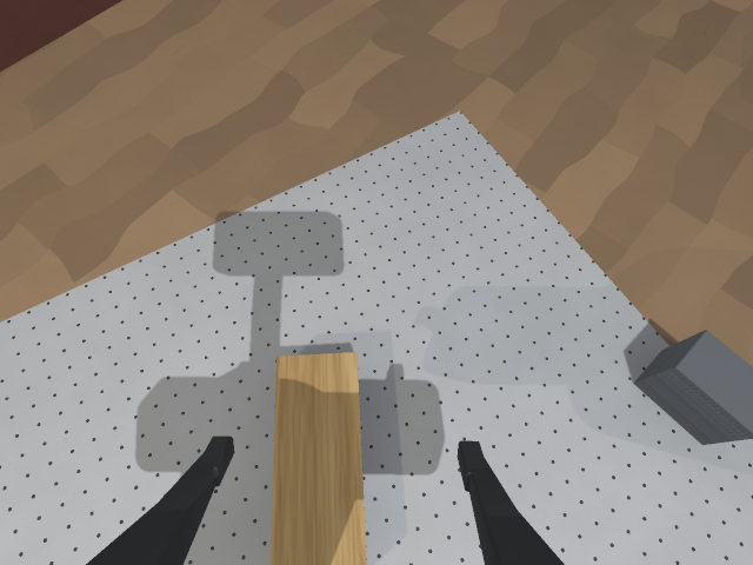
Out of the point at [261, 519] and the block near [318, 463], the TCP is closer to the block near [318, 463].
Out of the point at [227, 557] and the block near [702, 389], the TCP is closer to the point at [227, 557].
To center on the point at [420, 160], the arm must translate right.
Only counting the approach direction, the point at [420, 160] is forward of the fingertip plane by 22.4 centimeters.
